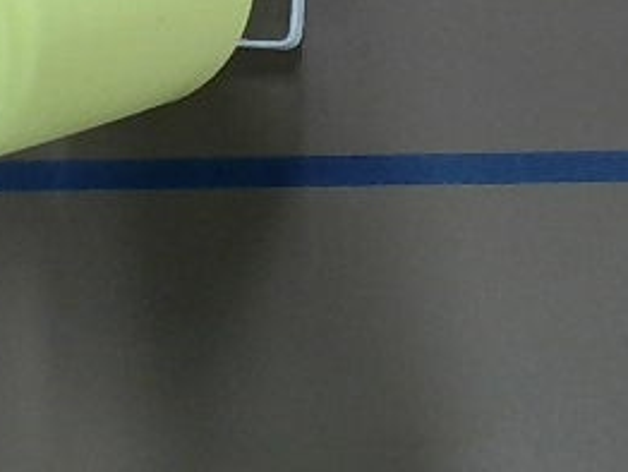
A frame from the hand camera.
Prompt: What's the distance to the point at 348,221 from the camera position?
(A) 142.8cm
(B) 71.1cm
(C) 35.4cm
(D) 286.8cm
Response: C

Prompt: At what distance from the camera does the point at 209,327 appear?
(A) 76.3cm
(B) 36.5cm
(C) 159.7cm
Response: B

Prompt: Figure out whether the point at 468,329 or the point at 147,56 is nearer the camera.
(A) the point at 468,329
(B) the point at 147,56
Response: B

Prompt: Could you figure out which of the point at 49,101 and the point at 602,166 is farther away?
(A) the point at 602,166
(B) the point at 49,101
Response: A

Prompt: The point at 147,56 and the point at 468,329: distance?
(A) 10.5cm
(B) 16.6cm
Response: B

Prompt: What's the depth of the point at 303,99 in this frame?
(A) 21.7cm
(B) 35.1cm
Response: B

